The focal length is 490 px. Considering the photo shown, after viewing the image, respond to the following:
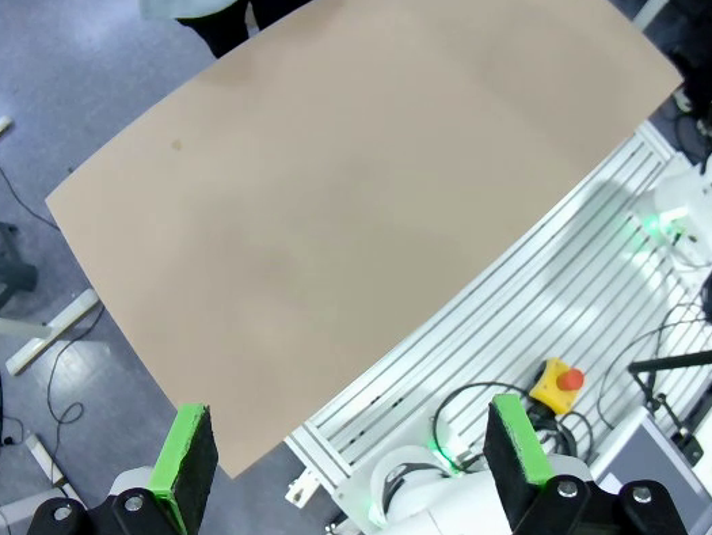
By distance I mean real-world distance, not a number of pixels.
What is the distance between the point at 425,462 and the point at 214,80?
0.760 meters

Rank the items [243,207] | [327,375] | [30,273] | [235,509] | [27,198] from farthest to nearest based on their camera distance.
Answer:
[27,198] → [30,273] → [235,509] → [243,207] → [327,375]

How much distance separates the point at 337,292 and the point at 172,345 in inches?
10.74

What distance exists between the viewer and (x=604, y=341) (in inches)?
34.93

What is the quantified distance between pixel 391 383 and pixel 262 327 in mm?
265

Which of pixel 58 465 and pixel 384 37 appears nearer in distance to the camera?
pixel 384 37

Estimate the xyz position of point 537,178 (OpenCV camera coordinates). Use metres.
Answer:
(0.313, -0.154, 0.803)

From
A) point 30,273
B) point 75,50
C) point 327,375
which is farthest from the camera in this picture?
point 75,50

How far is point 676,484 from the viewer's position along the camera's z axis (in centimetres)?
76.9

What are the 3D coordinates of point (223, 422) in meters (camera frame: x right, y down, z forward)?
(-0.203, 0.237, 0.709)

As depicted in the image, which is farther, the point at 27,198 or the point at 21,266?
the point at 27,198

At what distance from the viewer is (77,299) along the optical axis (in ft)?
5.223

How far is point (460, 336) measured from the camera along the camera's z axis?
882mm

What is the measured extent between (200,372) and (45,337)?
3.858 ft

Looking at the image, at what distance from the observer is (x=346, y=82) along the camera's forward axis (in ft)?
2.733

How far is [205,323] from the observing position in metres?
0.741

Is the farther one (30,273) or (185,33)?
(185,33)

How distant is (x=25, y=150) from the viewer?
5.783 ft

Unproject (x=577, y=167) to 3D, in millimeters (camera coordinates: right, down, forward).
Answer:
(395, -179, 810)

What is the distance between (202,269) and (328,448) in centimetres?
38.2

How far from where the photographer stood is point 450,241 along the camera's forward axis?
775 mm

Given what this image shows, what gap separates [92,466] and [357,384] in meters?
1.260

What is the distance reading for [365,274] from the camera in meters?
0.761
